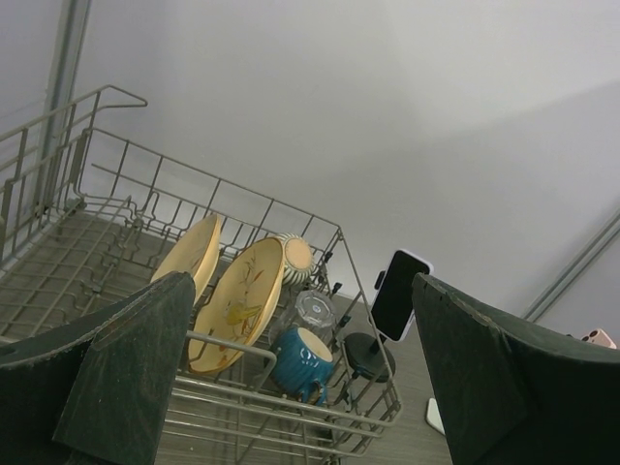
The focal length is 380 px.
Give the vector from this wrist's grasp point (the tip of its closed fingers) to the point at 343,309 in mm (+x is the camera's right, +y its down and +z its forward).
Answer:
(74, 145, 684)

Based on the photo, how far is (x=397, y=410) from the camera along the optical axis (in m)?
0.421

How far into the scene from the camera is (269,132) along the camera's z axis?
71.5 centimetres

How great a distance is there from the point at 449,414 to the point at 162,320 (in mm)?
91

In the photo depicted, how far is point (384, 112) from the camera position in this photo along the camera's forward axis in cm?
72.4

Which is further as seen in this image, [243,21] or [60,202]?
[60,202]

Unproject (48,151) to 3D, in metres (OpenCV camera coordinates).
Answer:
(-0.438, -0.139, 0.628)

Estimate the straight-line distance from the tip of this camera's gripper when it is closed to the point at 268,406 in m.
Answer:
0.442

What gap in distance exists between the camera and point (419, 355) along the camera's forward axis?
2.694 feet

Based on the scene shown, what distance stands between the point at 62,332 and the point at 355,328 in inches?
29.27

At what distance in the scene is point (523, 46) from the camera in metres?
0.696

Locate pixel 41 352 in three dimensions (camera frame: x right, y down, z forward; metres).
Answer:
(-0.050, 0.022, 0.070)

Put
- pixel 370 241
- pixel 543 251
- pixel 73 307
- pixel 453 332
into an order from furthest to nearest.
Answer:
pixel 543 251
pixel 370 241
pixel 73 307
pixel 453 332

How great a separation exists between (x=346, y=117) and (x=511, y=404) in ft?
2.266

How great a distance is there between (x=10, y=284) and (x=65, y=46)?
1.217 feet

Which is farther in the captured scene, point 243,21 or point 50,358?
point 243,21

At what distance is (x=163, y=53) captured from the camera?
0.630m

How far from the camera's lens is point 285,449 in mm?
487

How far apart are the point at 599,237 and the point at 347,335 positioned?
0.696 metres

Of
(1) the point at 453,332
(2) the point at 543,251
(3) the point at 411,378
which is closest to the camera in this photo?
(1) the point at 453,332

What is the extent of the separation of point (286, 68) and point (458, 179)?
0.428 meters

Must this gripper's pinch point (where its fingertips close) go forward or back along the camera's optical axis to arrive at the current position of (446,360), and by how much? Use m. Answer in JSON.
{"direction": "back", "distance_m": 0.035}

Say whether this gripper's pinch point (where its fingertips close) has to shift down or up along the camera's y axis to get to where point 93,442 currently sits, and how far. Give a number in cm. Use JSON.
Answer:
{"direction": "down", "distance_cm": 2.6}

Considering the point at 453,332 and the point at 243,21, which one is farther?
the point at 243,21

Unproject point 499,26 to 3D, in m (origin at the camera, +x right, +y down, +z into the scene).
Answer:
(0.338, -0.373, 0.674)

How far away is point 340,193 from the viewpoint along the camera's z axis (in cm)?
79.7

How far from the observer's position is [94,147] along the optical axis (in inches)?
27.07
